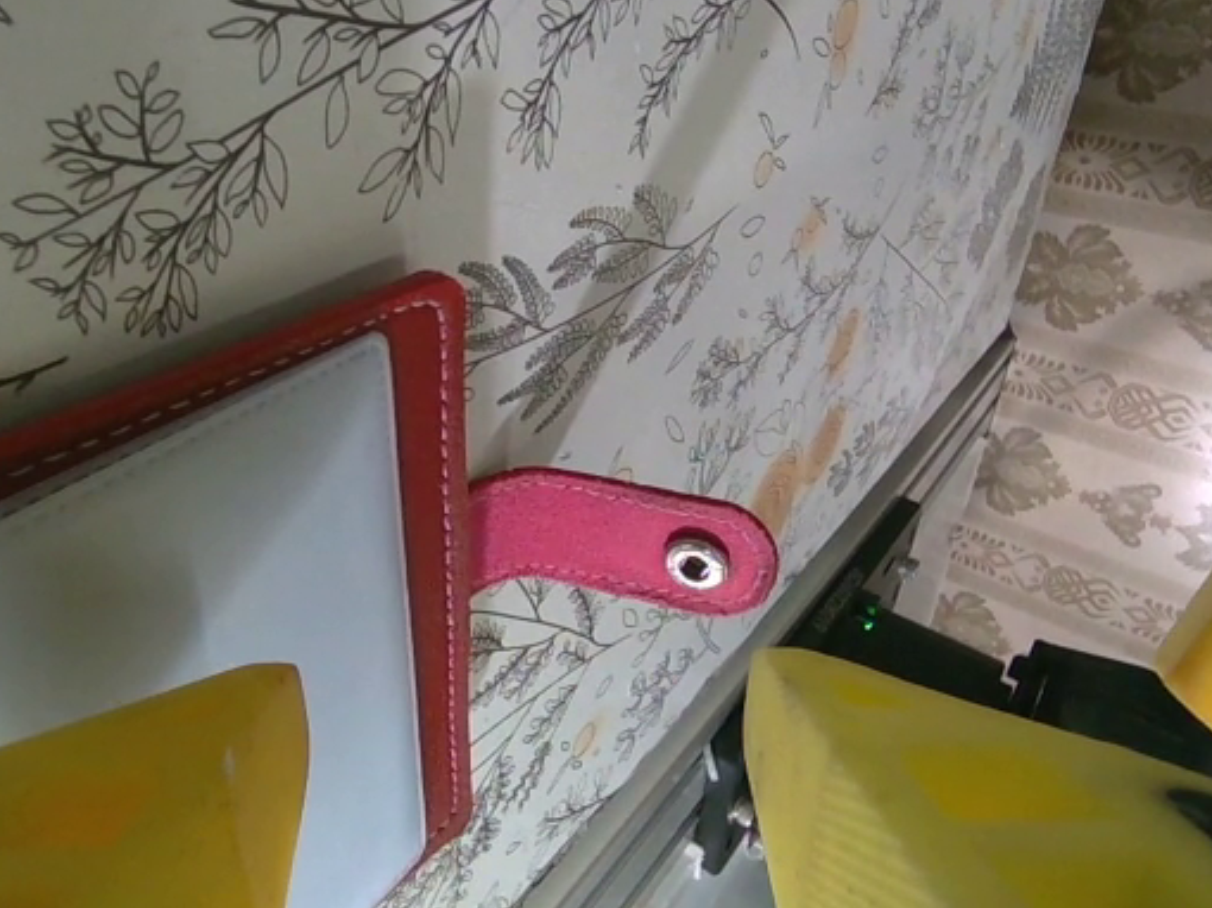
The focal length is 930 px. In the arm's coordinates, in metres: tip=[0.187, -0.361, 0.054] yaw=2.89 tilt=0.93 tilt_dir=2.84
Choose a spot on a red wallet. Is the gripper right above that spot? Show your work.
Red wallet: at (436, 505)
Spot straight below the gripper: (321, 583)
Error right in the image ≈ 0.021 m
Error up in the image ≈ -0.002 m
Image right, in the arm's axes = (cos(yaw), sin(yaw)) = (cos(2.89), sin(2.89)) = (-0.969, 0.249)
Image up, in the arm's axes = (-sin(yaw), cos(yaw)) = (-0.249, -0.969)
Move = error right * image right + error up * image up = 0.021 * (-0.969, 0.249) + (-0.002) * (-0.249, -0.969) = (-0.020, 0.007) m
New position = tip + move = (0.187, -0.361) + (-0.020, 0.007) = (0.167, -0.354) m
Distance to move = sqrt((-0.020)^2 + 0.007^2) = 0.021 m
Lined up (within 0.02 m)? 0.021 >= 0.02, so no
